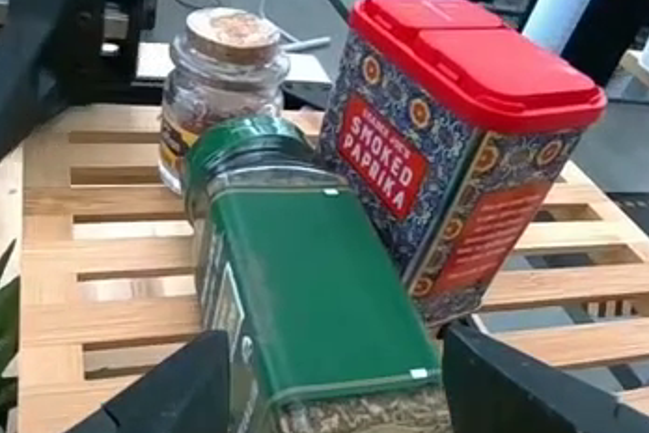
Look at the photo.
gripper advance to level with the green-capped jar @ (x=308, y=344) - 1 centimeter
